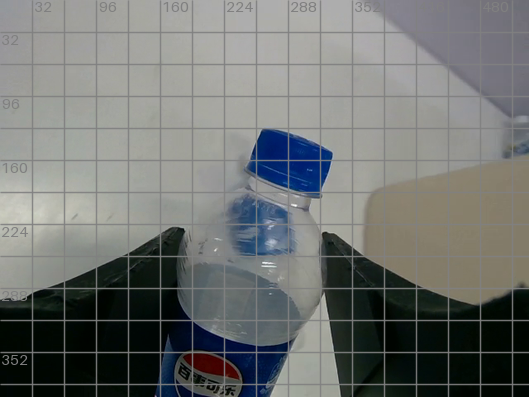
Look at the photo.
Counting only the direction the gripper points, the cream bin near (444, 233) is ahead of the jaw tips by 4.8 in.
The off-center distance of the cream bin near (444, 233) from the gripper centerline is 8.1 in right.
